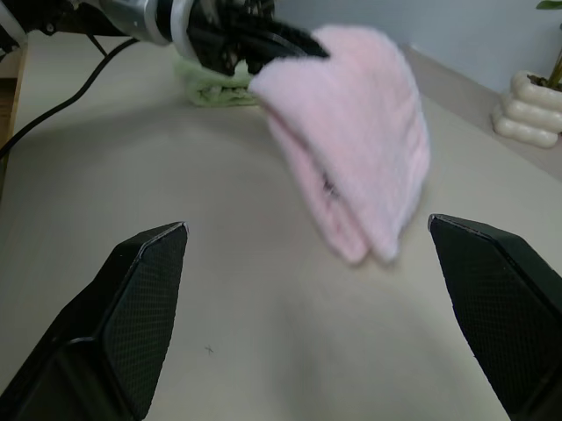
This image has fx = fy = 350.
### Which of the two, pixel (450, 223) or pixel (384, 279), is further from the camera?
Pixel (384, 279) is farther.

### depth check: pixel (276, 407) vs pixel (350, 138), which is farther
Pixel (350, 138) lies farther out.

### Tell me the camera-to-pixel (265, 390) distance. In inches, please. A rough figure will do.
It's 7 inches away.

